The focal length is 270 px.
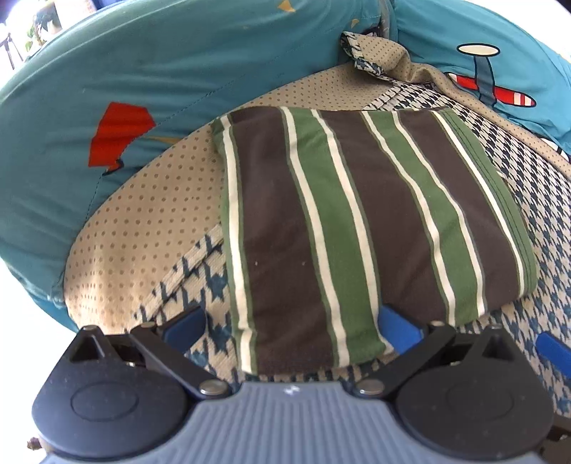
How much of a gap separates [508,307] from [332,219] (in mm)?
158

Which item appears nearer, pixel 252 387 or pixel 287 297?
pixel 252 387

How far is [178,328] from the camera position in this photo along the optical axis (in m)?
0.107

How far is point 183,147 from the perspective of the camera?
0.196m

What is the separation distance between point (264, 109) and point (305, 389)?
7.90 inches

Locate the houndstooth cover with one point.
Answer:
[546,250]

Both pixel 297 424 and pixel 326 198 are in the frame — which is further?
pixel 326 198

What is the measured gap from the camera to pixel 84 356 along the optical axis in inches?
2.68

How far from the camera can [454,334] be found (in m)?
0.082

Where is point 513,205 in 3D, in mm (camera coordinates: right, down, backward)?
(189, -35, -166)

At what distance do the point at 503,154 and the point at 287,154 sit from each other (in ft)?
0.931

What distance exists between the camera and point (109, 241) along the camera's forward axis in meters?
0.160

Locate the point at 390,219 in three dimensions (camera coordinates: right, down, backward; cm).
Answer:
(6.3, -1.7, -16.2)

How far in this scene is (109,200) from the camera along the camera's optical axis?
168mm

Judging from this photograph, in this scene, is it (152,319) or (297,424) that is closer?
(297,424)

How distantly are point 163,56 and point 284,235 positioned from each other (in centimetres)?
16.2

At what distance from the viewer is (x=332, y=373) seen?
13.6cm

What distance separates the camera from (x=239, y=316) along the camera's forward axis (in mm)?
132
